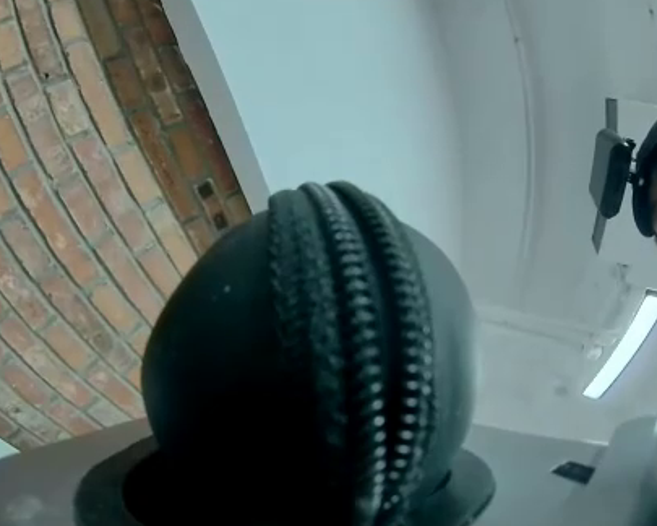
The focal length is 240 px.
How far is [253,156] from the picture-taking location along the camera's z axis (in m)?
0.41

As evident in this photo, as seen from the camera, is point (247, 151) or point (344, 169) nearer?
point (247, 151)

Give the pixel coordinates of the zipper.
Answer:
(362,343)

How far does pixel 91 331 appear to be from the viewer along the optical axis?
1.023ft

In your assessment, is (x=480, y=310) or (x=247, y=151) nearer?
(x=247, y=151)

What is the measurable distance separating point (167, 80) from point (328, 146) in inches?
14.70

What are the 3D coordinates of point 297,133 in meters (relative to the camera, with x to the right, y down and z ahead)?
(-0.056, -0.266, 0.477)

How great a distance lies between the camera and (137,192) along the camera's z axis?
36.4 centimetres

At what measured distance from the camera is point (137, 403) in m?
0.38

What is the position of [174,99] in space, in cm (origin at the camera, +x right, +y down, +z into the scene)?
(-29.1, -33.9, 38.8)

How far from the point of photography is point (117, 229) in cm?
34.3

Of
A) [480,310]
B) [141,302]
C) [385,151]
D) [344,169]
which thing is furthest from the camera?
[480,310]

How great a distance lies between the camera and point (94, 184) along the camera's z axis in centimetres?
30.2

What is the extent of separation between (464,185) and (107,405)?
2263 mm

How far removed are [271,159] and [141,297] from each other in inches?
14.55

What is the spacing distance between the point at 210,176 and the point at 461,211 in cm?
185.6

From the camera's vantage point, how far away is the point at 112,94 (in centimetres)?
29.5

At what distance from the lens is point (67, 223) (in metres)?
0.27
